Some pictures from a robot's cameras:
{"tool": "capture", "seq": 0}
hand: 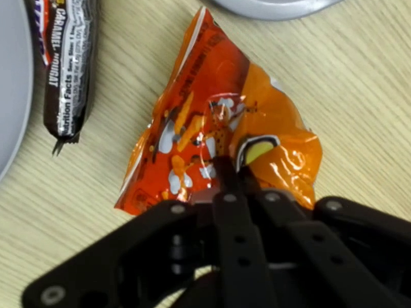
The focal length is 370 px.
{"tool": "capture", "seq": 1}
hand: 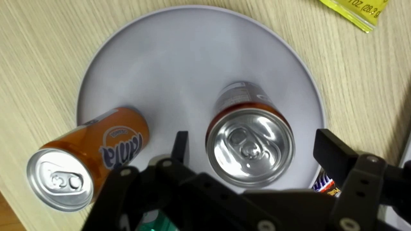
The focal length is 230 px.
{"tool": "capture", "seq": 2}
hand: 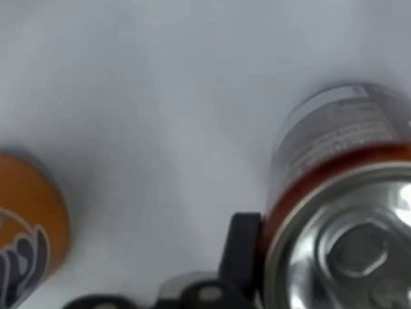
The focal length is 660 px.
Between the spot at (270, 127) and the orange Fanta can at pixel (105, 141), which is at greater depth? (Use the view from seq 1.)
The orange Fanta can at pixel (105, 141)
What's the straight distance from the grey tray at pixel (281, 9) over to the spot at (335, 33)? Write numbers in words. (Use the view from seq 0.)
Five centimetres
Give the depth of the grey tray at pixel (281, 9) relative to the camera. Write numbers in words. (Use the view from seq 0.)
Twenty centimetres
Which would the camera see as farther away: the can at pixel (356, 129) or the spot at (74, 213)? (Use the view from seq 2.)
The spot at (74, 213)
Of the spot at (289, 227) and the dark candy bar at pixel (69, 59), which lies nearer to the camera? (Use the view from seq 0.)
The spot at (289, 227)
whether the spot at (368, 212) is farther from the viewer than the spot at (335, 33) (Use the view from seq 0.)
No
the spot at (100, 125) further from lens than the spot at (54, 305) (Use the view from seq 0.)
Yes
